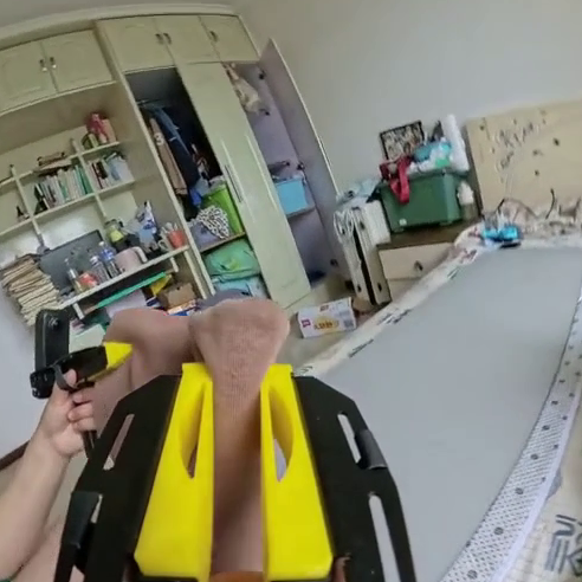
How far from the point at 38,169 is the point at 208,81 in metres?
1.663

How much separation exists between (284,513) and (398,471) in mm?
495

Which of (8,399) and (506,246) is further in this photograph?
(8,399)

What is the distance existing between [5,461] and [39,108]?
119.07 inches

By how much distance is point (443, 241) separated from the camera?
6.549 ft

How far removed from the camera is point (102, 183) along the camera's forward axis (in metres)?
2.625

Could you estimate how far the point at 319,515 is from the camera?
2.35 inches

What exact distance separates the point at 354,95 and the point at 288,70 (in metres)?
0.728

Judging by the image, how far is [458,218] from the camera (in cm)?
221.2

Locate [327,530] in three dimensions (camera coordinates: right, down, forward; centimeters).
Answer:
(0.9, 4.8, 5.7)

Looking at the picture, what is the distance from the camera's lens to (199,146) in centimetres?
279.9

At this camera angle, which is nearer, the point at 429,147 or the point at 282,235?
the point at 429,147

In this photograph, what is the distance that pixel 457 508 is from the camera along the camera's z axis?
0.351 metres

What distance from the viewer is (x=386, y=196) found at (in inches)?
96.98

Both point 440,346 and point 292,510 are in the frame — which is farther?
point 440,346

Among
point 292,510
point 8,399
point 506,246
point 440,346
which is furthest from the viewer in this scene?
point 8,399

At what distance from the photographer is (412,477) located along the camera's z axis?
441 millimetres

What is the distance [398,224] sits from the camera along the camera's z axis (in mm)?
2474

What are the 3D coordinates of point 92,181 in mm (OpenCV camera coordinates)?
(-1670, -1042, 2560)

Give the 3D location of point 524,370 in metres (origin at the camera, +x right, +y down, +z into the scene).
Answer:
(0.500, 0.138, 0.605)

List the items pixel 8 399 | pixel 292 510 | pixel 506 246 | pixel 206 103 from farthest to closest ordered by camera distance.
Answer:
pixel 206 103 > pixel 8 399 > pixel 506 246 > pixel 292 510

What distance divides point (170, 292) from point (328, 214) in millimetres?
1706

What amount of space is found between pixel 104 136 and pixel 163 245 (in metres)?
1.241
